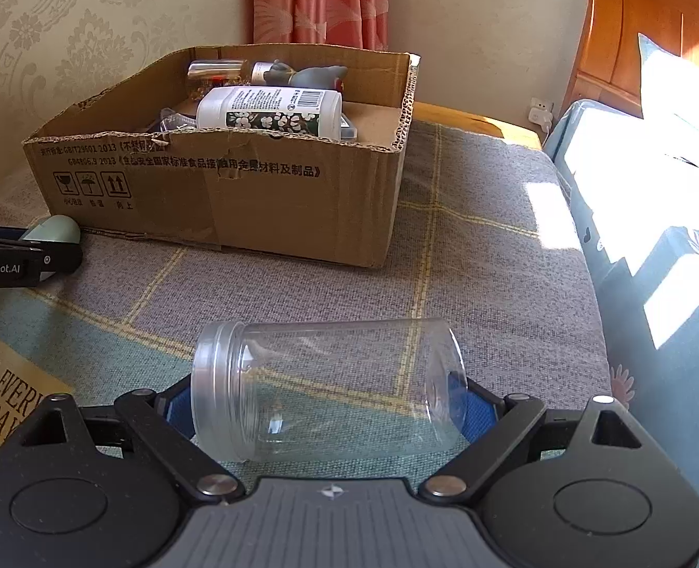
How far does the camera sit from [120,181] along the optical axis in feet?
0.634

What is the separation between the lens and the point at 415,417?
0.379 feet

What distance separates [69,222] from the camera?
21.2cm

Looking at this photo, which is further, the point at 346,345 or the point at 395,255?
the point at 395,255

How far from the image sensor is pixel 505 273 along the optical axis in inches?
9.04

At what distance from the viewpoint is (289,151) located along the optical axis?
16.9 cm

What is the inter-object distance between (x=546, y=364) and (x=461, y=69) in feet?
4.340

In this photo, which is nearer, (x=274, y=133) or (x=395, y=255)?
(x=274, y=133)

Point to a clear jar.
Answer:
[326,390]

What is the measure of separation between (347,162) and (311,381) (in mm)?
101

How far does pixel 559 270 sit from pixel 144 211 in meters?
0.272

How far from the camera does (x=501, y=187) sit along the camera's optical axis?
0.992 feet

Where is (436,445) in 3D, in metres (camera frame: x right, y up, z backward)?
(0.030, -0.054, -0.119)

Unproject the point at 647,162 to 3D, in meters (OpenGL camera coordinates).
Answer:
(0.712, 0.284, -0.682)

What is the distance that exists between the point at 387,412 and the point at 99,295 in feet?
0.598

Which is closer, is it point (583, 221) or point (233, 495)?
point (233, 495)

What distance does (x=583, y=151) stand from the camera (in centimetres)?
90.1

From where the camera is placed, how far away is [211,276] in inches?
8.37
